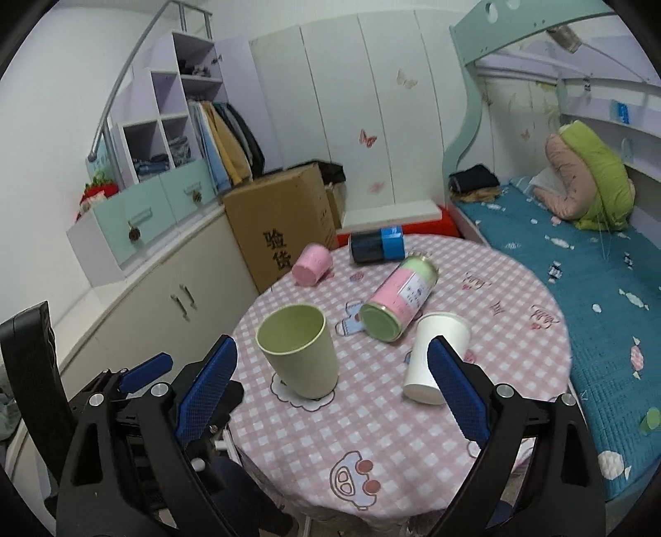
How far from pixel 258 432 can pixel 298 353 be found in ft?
0.443

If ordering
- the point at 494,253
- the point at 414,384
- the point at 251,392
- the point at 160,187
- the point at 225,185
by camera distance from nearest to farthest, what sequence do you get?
the point at 414,384
the point at 251,392
the point at 494,253
the point at 160,187
the point at 225,185

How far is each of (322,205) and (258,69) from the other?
117.2cm

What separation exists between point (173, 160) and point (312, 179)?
72.1cm

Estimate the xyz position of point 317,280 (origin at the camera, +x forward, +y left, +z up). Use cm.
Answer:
(52.6, 2.4, -2.4)

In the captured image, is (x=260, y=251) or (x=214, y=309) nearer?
(x=214, y=309)

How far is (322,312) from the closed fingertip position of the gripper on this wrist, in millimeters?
141

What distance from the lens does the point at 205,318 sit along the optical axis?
38.70 inches

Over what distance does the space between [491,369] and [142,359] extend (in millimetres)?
913

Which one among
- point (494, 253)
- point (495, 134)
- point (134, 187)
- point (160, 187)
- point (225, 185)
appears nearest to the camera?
point (494, 253)

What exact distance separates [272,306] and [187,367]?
1.340ft

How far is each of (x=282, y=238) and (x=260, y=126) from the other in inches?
35.65

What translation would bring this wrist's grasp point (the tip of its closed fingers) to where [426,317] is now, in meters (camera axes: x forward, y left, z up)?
(0.149, -0.111, -0.020)

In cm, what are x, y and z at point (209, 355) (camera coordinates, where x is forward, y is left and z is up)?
(8.9, 4.8, -3.4)

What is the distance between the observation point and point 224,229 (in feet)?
3.875

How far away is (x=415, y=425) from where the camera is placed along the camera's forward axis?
226 mm

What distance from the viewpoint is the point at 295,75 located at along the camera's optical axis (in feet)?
4.417

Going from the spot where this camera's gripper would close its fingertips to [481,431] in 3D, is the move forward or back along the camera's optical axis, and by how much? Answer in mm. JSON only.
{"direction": "back", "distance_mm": 73}

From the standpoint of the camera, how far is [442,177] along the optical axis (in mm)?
1597

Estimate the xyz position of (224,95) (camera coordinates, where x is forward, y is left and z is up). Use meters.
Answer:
(1.369, 0.730, 1.209)

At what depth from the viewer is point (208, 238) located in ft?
3.482

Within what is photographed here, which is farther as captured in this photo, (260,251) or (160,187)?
(260,251)

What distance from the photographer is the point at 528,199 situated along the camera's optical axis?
1.244 m

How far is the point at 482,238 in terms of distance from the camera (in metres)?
1.075

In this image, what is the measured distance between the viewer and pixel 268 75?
4.446ft

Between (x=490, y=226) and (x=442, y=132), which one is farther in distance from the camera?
(x=442, y=132)

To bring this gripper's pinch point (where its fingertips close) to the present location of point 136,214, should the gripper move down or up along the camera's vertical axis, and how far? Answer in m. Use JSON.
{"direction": "up", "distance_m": 0.248}
